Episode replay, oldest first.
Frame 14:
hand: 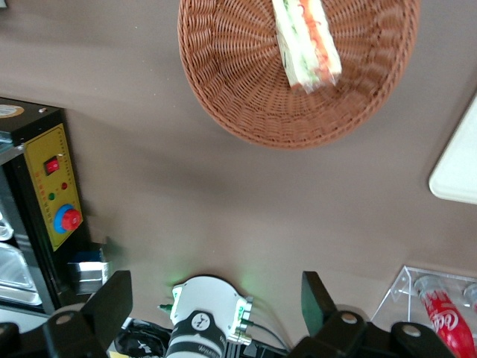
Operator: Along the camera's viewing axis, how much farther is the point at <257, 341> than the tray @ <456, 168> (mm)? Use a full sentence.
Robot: The depth offset of the point at <257, 341> relative to the tray @ <456, 168> is 291 mm.
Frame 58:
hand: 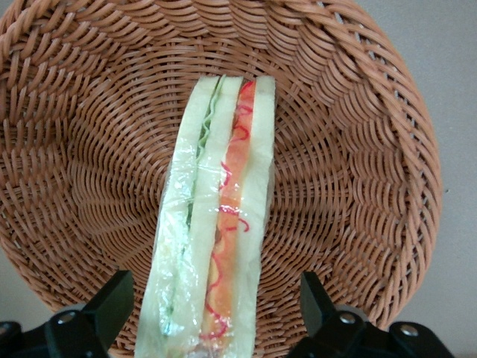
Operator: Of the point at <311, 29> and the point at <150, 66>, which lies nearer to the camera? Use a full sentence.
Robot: Measured from the camera, the closer of the point at <311, 29> and the point at <150, 66> is the point at <311, 29>.
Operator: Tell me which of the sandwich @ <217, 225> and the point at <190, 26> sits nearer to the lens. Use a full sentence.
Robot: Between the sandwich @ <217, 225> and the point at <190, 26>, the lens is nearest to the sandwich @ <217, 225>.
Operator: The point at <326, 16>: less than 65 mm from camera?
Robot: no
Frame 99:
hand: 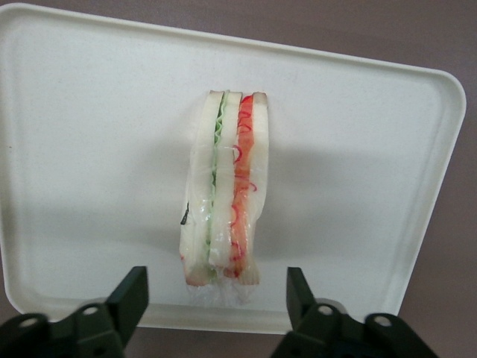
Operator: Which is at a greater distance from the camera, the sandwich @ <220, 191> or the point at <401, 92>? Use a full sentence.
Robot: Of the sandwich @ <220, 191> and the point at <401, 92>, the one farther from the camera is the point at <401, 92>.
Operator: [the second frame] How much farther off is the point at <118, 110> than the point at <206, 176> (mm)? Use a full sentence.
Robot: The range offset of the point at <118, 110> beyond the point at <206, 176> is 61 mm.
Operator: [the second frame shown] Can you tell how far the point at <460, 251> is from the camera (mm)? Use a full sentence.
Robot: The image puts the point at <460, 251> at a depth of 211 mm.
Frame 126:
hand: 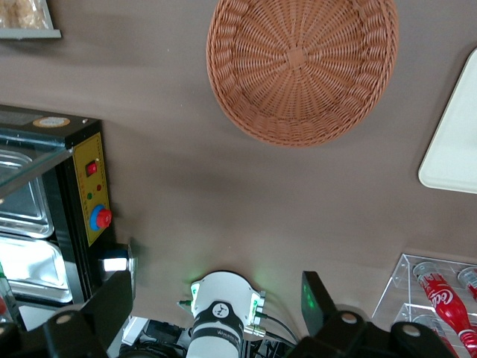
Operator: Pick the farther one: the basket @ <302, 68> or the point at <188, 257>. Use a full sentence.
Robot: Of the pair the basket @ <302, 68> and the point at <188, 257>, the one farther out is the point at <188, 257>.
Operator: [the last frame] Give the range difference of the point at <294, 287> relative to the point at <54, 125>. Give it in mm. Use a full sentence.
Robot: Relative to the camera, the point at <294, 287> is deeper than the point at <54, 125> by 221 mm.
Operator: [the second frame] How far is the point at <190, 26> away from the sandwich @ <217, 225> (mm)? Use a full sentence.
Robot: The point at <190, 26> and the sandwich @ <217, 225> are 121 mm apart.
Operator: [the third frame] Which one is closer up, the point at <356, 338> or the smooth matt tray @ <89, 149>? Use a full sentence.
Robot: Of the point at <356, 338> and the smooth matt tray @ <89, 149>, nearest the camera position is the point at <356, 338>.
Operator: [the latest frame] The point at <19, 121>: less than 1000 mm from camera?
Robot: yes
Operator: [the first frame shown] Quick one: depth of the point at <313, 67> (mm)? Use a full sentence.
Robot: The point at <313, 67> lies at roughly 316 mm from the camera.
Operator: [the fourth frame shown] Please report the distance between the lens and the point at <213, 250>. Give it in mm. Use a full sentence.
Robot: From where the picture was taken, the point at <213, 250> is about 731 mm away.
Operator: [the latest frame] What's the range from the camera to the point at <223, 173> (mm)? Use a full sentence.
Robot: Seen from the camera, the point at <223, 173> lies at a depth of 625 mm.
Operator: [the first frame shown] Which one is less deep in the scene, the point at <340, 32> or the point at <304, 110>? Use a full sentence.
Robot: Comparing the point at <340, 32> and the point at <304, 110>, the smaller distance from the camera belongs to the point at <340, 32>.
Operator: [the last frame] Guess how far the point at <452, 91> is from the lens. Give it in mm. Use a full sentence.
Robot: Judging by eye, the point at <452, 91> is 493 mm from the camera.
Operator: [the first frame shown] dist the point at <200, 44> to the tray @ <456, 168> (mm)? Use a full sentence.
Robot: The direct distance between the point at <200, 44> and the tray @ <456, 168> works out to 448 mm.
